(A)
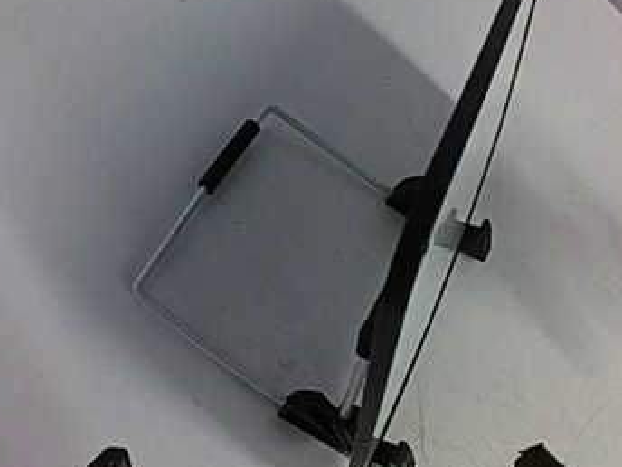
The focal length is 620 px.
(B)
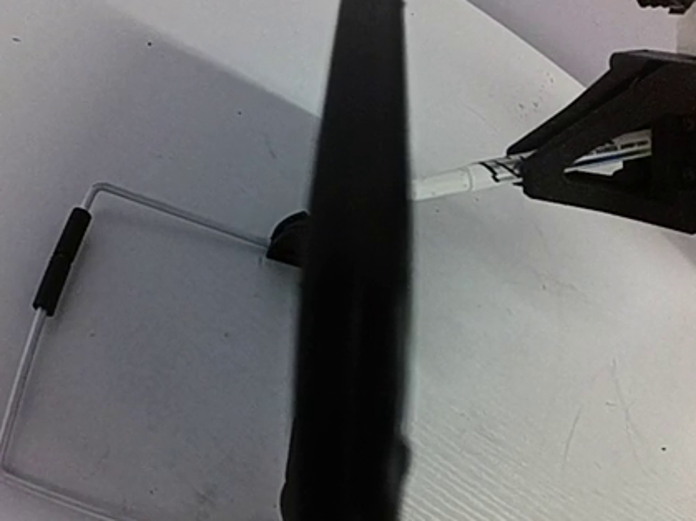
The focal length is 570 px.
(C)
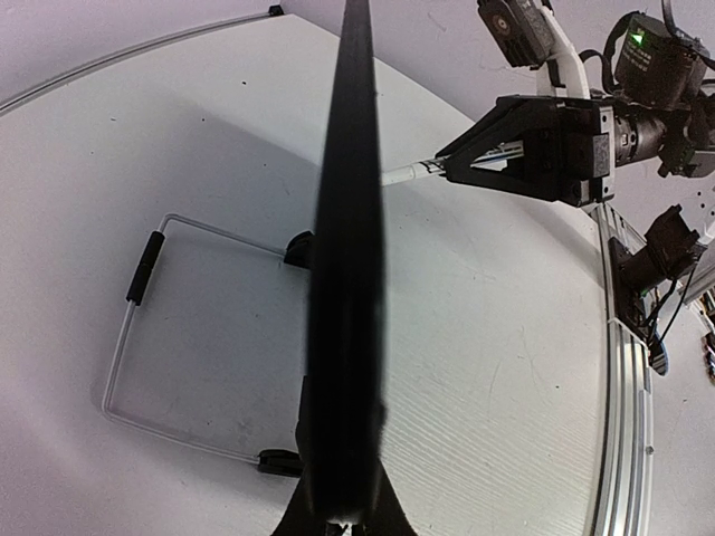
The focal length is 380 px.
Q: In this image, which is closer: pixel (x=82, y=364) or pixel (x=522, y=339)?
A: pixel (x=82, y=364)
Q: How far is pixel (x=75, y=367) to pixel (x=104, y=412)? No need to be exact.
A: 34 mm
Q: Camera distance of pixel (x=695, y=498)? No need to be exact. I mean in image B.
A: 315 mm
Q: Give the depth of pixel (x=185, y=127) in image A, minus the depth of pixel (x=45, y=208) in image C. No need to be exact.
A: 139 mm
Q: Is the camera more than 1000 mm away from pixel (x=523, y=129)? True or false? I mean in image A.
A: false
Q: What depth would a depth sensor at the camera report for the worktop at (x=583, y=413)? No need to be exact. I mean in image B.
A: 319 mm
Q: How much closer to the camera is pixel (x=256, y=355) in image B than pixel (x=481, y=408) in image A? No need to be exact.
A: 89 mm
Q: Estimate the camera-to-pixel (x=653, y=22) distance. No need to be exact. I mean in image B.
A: 541 mm
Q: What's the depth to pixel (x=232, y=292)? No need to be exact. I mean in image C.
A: 260 mm
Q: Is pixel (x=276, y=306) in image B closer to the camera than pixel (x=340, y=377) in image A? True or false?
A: true
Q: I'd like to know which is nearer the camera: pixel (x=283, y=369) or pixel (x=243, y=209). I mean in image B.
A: pixel (x=283, y=369)
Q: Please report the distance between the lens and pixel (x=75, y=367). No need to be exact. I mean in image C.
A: 185 mm
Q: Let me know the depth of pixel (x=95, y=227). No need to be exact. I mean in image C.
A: 242 mm
